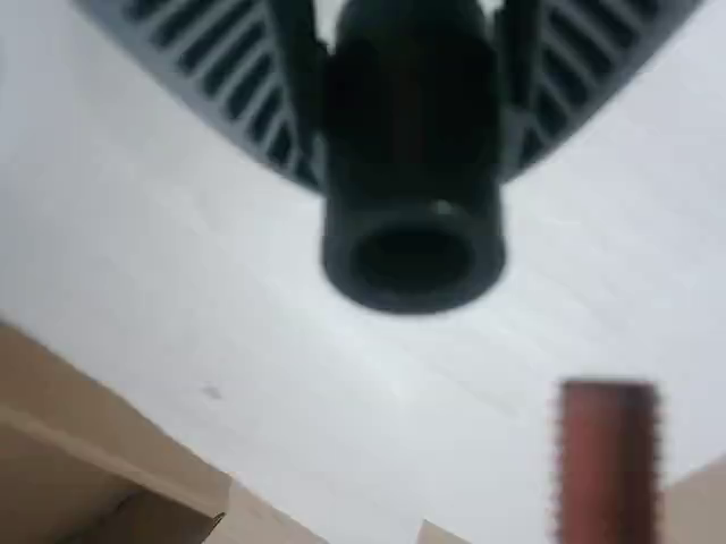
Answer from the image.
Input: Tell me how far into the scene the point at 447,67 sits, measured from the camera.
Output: 75 millimetres
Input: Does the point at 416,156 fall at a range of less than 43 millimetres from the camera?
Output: Nope
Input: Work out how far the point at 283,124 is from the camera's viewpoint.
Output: 76 millimetres
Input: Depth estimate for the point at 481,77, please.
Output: 77 millimetres
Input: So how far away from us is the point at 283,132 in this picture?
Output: 78 millimetres
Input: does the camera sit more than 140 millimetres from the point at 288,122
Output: Nope
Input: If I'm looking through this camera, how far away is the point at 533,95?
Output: 68 millimetres
